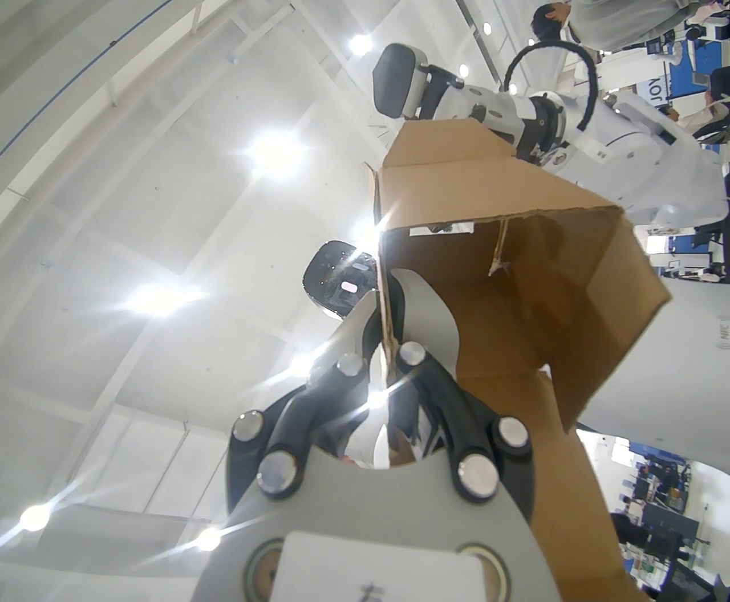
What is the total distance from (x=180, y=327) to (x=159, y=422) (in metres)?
1.537

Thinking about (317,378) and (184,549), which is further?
(184,549)

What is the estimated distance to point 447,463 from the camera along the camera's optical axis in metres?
0.062

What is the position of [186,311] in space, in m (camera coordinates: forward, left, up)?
(3.788, 2.672, -0.334)

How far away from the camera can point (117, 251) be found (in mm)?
3221

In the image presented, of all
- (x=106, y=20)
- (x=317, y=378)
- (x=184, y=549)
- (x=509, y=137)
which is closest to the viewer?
(x=317, y=378)

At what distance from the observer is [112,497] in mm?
3526

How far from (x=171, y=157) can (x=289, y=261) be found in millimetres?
2016

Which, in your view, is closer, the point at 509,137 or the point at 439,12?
the point at 509,137

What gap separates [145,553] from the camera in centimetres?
355.6

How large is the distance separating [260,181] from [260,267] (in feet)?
4.010

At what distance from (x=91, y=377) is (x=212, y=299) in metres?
1.821

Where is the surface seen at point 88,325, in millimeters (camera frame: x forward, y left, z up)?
(3160, 3615, -470)

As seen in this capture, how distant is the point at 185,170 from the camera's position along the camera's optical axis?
3419 mm

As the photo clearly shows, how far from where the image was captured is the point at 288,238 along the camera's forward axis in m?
4.086

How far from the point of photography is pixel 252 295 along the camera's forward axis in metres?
4.065

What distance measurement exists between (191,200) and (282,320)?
6.898 feet

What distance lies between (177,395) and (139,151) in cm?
341.4

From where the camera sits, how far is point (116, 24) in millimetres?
2436

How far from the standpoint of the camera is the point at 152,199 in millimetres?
3313

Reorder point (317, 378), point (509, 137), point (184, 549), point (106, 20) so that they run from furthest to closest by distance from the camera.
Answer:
1. point (184, 549)
2. point (106, 20)
3. point (509, 137)
4. point (317, 378)

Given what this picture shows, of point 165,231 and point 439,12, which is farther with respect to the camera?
point 439,12

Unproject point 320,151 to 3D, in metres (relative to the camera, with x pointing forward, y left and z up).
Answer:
(4.010, 0.767, 2.032)
